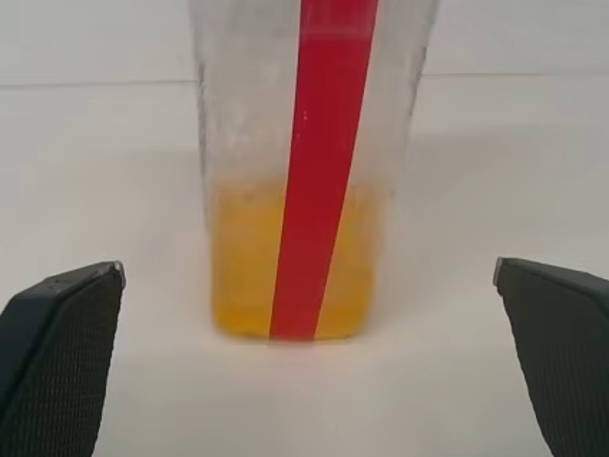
Is it the little orange drink at [294, 257] or the spot at pixel [559, 287] that's farther from the camera?
Answer:
little orange drink at [294, 257]
If you stretched a string from the little orange drink at [294, 257] straight to the spot at pixel [242, 234], how long would it be? (in inches) Number only.
Answer:
0.5
depth of the spot at pixel [331, 271]
(in inches) Number only.
Answer:
5.4
how far apart the spot at pixel [589, 285] and the spot at pixel [559, 287]
(in inches) Number only.
Answer:
0.2
